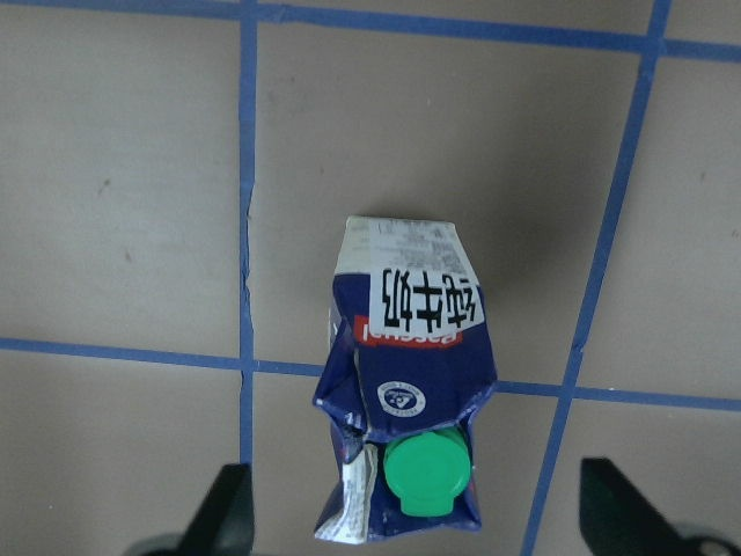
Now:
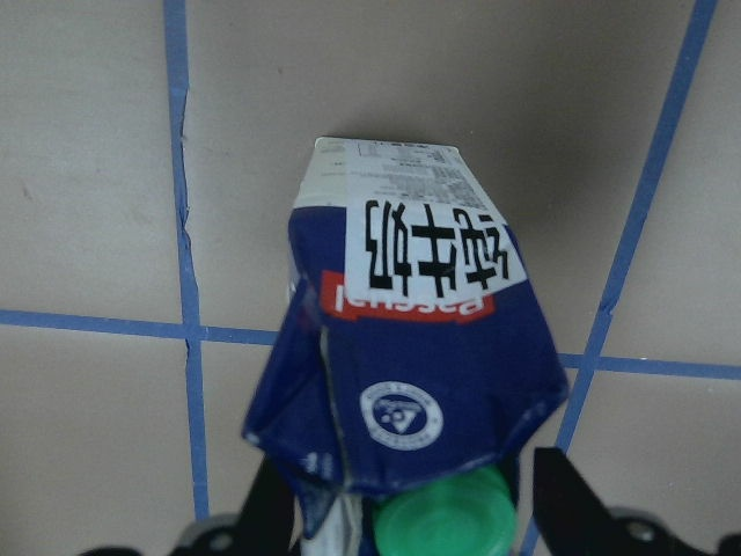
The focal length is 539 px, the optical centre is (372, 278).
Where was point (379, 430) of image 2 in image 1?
[387, 406]
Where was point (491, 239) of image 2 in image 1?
[466, 295]
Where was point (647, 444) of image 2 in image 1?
[622, 464]
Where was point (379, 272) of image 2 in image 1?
[391, 316]
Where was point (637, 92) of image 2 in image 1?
[588, 182]
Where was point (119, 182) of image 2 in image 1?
[199, 249]
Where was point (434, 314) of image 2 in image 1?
[425, 343]
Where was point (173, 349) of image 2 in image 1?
[230, 378]
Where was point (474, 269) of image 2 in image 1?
[453, 315]
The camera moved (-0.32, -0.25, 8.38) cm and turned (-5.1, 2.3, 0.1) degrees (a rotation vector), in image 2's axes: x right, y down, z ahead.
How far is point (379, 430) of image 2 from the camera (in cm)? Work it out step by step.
Same point in image 1: (387, 406)
Lens distortion: small
With the camera's turn undone = (387, 406) rotated by (5.1, -2.3, -0.1) degrees = (365, 356)
Disparity in y = 356 - 430 = -74 px
Pixels from centre = 356 - 278 = 78 px
Depth = (focal length · move down - pixels from centre · move ahead) / disparity = (539 · (-0.25) - 78 · 8.38) / (-74) = (-134.75 - 653.64) / (-74) = -788.39 / (-74) = 10.7 cm
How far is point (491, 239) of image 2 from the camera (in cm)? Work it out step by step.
Same point in image 1: (466, 295)
Lens distortion: small
With the camera's turn undone = (466, 295) rotated by (5.1, -2.3, -0.1) degrees = (444, 247)
Disparity in x = 444 - 491 = -47 px
Pixels from centre = 444 - 372 = 72 px
Depth = (focal length · move right - pixels from centre · move ahead) / disparity = (539 · (-0.32) - 72 · 8.38) / (-47) = (-172.48 - 603.36) / (-47) = -775.84 / (-47) = 16.5 cm
